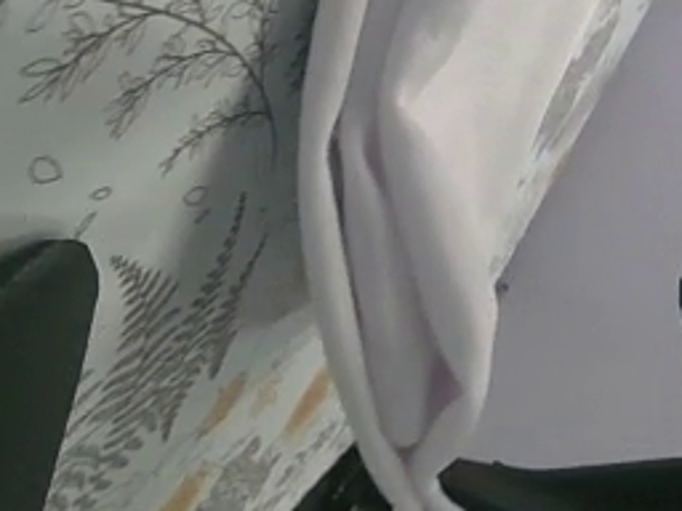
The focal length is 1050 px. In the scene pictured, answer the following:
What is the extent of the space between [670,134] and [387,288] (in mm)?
706

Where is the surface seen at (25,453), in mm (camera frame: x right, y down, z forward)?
(-38, 24, 132)

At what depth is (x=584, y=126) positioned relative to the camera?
0.863 m

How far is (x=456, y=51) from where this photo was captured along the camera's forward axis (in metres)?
0.191

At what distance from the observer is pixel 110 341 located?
190 mm

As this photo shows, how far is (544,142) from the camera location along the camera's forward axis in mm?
651

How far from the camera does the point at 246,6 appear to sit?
0.528 ft

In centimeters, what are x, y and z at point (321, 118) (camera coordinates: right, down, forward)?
(-0.3, -2.3, 17.0)

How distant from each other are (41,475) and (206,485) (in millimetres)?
188

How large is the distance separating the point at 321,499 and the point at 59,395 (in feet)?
1.577

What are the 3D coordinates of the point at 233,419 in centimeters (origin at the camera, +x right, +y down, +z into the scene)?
(-3.0, 4.6, 30.7)

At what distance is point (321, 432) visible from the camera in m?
0.469

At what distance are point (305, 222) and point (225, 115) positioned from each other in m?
0.023

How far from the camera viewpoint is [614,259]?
0.891 m

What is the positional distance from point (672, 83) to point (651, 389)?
10.67 inches

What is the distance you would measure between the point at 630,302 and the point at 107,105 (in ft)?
2.659

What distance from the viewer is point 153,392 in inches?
8.93

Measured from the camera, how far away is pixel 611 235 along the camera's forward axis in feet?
2.905
